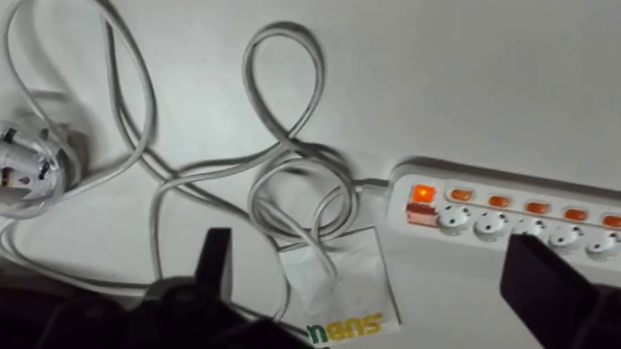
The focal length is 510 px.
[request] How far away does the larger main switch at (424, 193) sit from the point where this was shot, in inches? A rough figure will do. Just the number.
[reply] 23
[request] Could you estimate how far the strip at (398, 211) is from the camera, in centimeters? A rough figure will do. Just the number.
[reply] 59
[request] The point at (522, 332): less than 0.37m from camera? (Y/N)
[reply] N
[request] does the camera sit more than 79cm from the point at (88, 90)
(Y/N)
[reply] N
